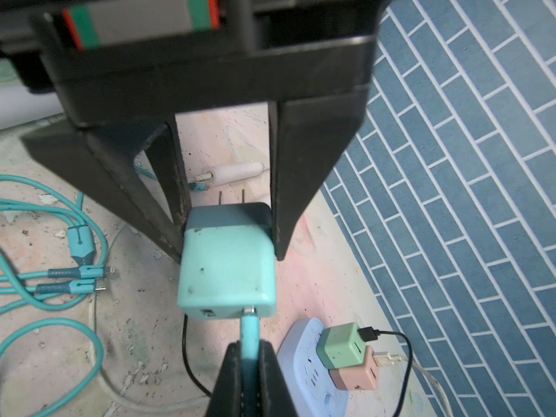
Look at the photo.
A gripper closing on the teal cube-shaped USB charger @ (228, 273) needs an opening of about four centimetres.
Looking through the camera, the power strip is about twenty-five centimetres away.
The Euclidean distance from the teal cube-shaped USB charger @ (228, 273) to the power strip @ (319, 401) measures twenty-four centimetres.
